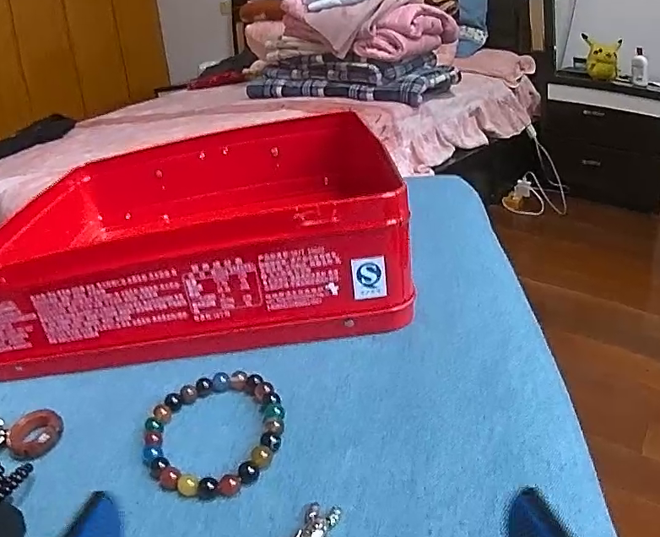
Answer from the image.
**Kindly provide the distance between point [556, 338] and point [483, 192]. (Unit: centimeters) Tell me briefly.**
The direct distance between point [556, 338] and point [483, 192] works out to 74.8 cm.

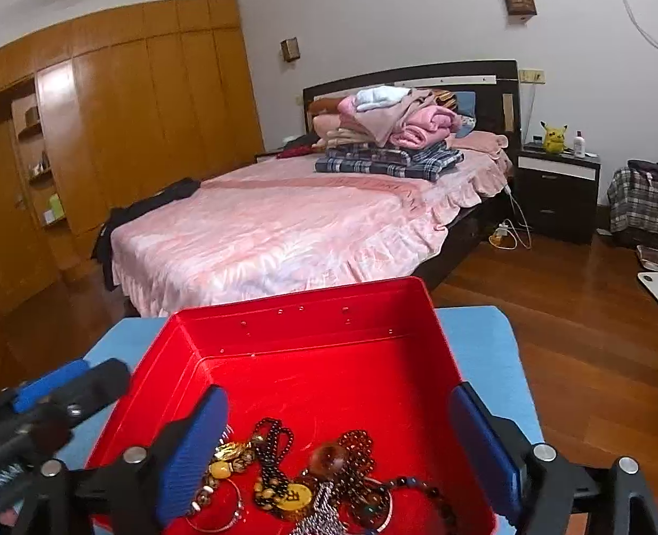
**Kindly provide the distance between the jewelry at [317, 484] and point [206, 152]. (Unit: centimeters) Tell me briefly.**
The direct distance between the jewelry at [317, 484] and point [206, 152] works out to 349.4 cm.

